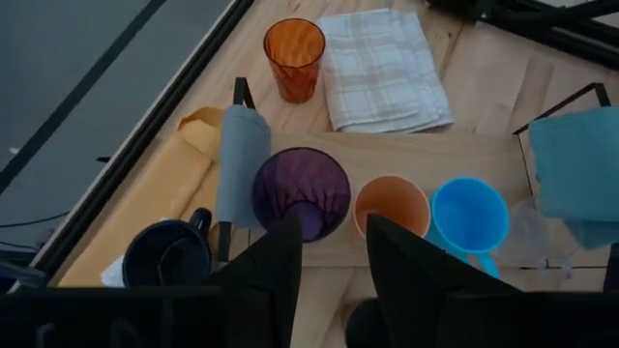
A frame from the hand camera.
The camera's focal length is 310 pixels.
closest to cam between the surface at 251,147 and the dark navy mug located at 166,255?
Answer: Looks like the surface at 251,147.
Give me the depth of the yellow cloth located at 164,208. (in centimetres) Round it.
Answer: 47 cm or so.
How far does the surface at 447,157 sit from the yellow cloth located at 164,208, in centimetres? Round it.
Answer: roughly 43 cm
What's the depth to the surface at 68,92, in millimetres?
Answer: The surface at 68,92 sits about 1505 mm away.
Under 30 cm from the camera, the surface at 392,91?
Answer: no
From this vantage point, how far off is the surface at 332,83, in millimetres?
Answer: 533 mm or so.
